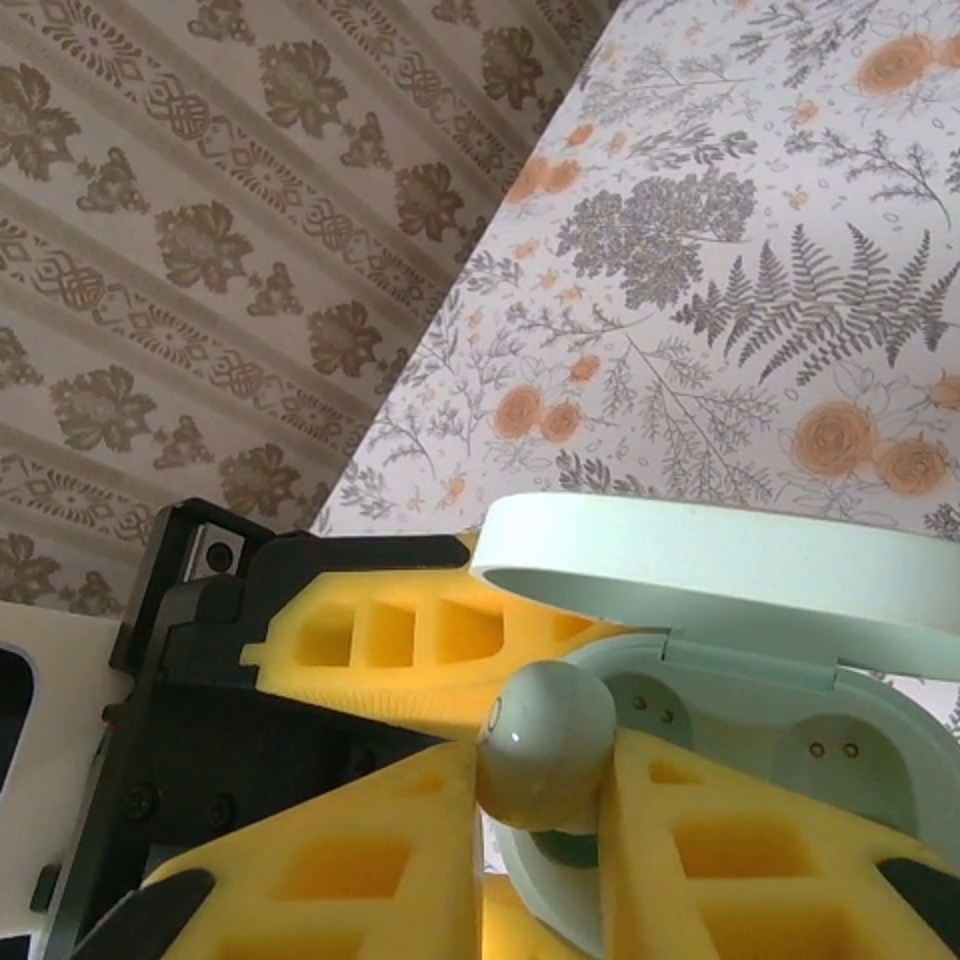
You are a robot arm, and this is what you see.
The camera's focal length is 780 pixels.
Query: Could you estimate how far the floral cloth located at (817, 259) is from the camera?
Options: 43.2 cm | 30.0 cm
Result: 43.2 cm
Query: How far is the charging case located at (701, 571) from the floral cloth located at (817, 259)?
Options: 20.1 cm | 4.7 cm | 41.4 cm | 9.7 cm
Result: 41.4 cm
Query: Range to the lid located at (755, 581)?
Options: 4.5 cm | 3.2 cm | 6.5 cm
Result: 6.5 cm
Query: How wide must the gripper open to fit around the earbud located at (547, 745)? Answer in centimetres.
Result: 1.4 cm
Query: Work out how far the earbud located at (547, 745) is from the camera's viewpoint.
Options: 2.5 cm | 4.5 cm | 15.1 cm | 8.3 cm
Result: 8.3 cm
